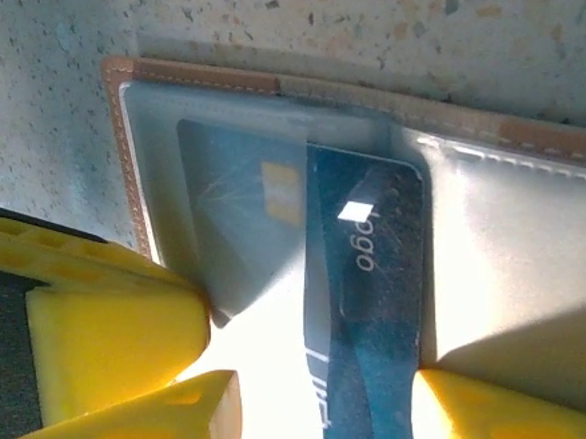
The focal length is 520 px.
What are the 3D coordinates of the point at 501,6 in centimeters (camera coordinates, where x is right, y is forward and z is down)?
(2.7, 6.5, -2.8)

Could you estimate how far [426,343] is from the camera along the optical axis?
86 millimetres

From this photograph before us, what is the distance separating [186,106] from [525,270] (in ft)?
0.229

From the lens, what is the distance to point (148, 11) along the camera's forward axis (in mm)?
118

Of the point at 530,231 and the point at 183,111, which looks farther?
the point at 183,111

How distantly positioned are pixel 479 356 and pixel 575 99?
4.1 cm

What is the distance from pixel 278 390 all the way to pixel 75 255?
5.5 cm

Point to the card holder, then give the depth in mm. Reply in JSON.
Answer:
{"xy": [558, 263], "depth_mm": 67}

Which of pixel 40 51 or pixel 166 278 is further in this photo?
pixel 40 51

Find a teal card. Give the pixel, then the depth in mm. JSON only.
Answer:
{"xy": [244, 211], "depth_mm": 104}

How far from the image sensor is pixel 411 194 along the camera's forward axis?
77mm

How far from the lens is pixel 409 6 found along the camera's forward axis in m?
0.074

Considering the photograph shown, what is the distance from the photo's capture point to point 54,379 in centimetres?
9.7

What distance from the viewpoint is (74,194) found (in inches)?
7.50

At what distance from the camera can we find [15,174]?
230 millimetres

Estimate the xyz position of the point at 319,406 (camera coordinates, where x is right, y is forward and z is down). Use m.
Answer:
(0.006, 0.113, 0.040)

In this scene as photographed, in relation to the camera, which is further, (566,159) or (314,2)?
(314,2)

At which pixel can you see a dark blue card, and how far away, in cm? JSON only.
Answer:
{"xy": [365, 303], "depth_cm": 9.1}

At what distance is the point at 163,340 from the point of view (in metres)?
0.113

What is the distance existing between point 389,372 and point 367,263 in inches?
0.86
